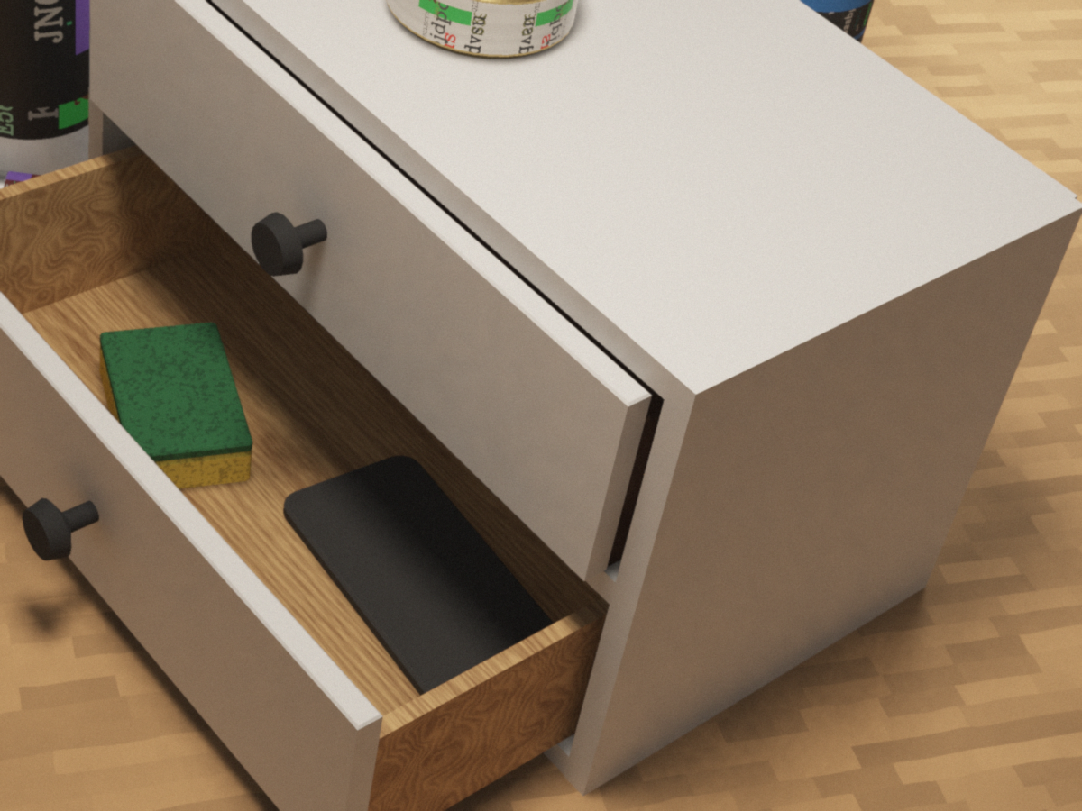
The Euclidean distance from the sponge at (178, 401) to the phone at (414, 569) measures 14.4 centimetres.
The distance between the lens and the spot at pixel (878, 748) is 94.8 centimetres.
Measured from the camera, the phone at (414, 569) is 95.2 centimetres away.
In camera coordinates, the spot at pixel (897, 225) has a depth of 83.7 centimetres.
